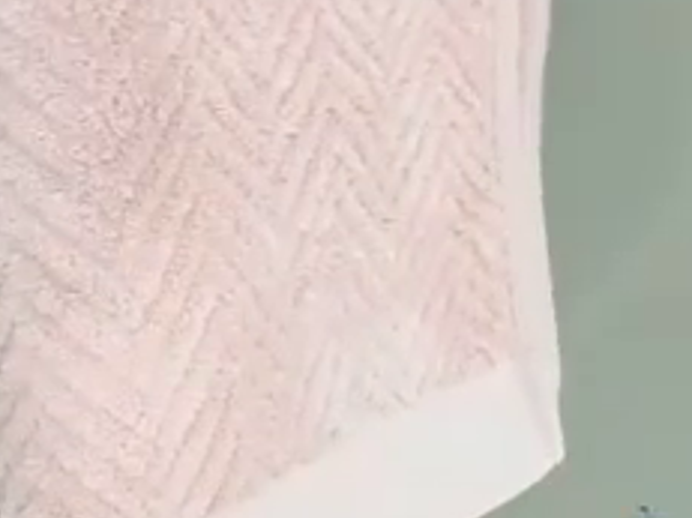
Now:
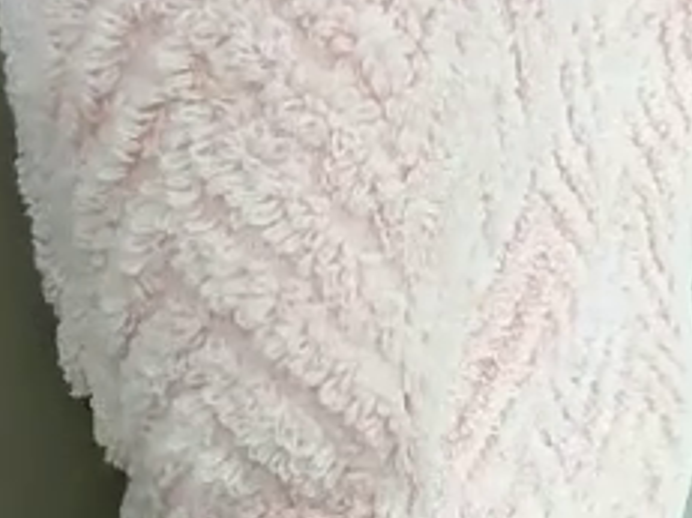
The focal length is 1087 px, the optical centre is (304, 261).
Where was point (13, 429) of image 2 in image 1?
hidden
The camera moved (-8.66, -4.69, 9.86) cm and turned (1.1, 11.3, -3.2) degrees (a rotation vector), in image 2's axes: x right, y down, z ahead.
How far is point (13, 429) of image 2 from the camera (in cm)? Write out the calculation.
Match in image 1: hidden, so can't triangulate
Depth: about 16.5 cm
